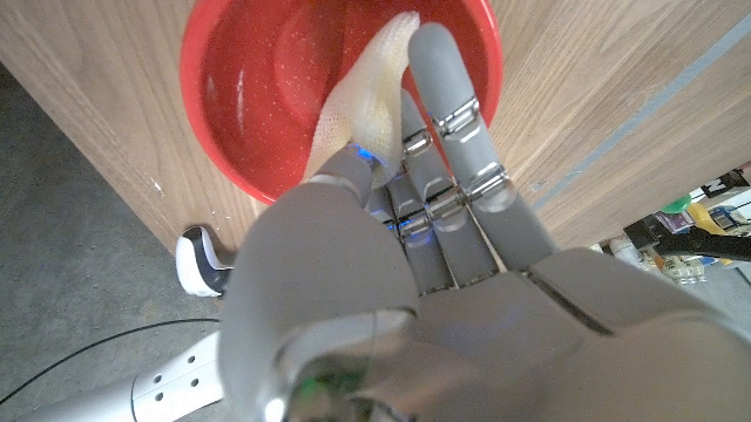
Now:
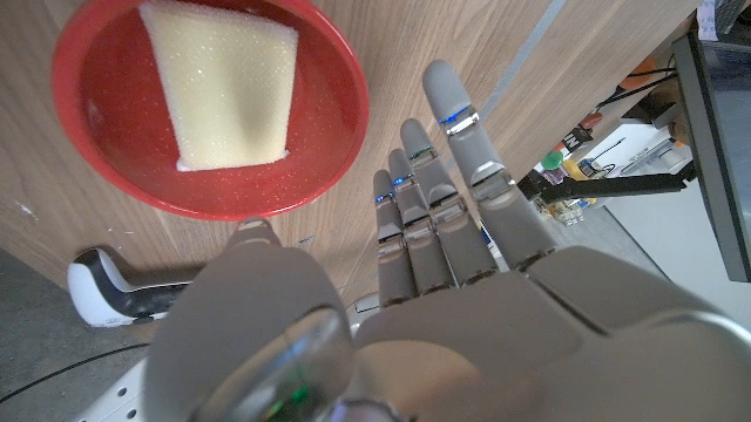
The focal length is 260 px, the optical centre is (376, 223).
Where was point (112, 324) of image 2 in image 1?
[201, 294]
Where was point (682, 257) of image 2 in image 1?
out of view
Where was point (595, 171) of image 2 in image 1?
[735, 224]
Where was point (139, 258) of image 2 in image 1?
[230, 241]
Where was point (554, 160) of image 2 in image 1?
[678, 203]
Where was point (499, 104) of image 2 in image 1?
[634, 133]
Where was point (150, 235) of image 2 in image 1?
[243, 221]
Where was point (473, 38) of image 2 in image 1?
[626, 51]
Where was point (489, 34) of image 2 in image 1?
[650, 47]
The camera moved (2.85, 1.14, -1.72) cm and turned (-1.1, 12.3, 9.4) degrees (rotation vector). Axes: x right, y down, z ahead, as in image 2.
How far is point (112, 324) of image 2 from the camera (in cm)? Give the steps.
In image 1: (201, 294)
Lens distortion: small, but non-square pixels can throw off triangulation
Depth by eye ≈ 27.7 cm
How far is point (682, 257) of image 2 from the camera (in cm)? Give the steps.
In image 1: out of view, so can't triangulate
Depth by eye ≈ 151.6 cm
